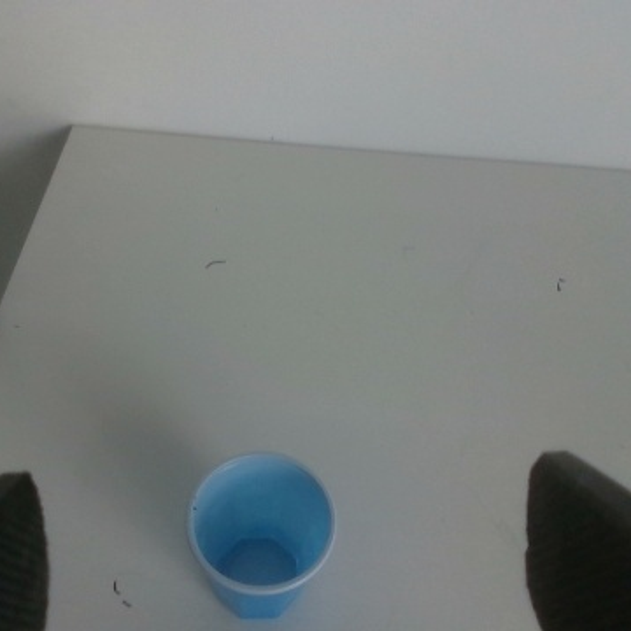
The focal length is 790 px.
My fingers vs the cup seen at x=262, y=510: how far apart, left to right in mm? 7 left
From the camera, how far is the cup seen at x=262, y=510 in mm? 443
